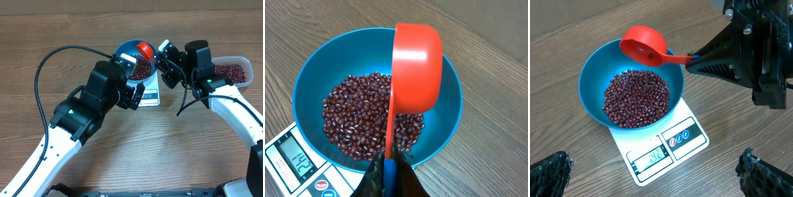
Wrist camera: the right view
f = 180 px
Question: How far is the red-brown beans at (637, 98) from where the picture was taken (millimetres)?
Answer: 316

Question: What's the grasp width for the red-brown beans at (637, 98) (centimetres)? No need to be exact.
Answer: 12

